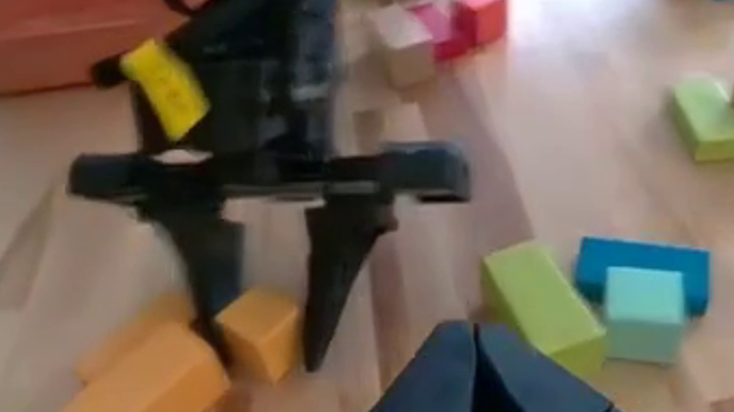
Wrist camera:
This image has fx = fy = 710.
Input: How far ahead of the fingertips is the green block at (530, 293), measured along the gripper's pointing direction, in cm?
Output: About 17cm along the axis.
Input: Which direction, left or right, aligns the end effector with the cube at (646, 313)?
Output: Pretty sure it's right.
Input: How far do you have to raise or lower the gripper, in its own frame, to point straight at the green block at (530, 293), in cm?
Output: The gripper should go 7cm down.
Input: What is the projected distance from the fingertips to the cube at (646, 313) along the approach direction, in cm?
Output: Approximately 16cm.
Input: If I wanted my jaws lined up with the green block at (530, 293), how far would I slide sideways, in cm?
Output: That's 4cm to the right.
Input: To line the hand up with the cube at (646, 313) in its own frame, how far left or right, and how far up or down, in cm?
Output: Move 8cm to the right and 8cm down.
